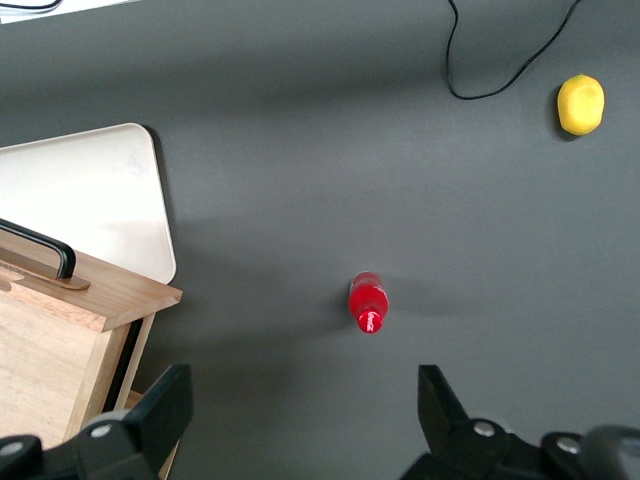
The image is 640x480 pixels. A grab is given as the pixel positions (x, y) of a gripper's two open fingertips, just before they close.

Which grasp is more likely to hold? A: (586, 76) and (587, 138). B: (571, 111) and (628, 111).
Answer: A

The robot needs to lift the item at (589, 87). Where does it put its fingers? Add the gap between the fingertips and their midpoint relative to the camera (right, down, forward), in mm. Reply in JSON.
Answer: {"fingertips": [[563, 78], [576, 139]], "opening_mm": 90, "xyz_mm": [359, -192, 560]}

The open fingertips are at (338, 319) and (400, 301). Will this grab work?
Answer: Yes

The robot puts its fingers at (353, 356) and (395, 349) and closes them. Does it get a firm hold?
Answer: No

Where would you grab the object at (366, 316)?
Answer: [[348, 313], [391, 308]]

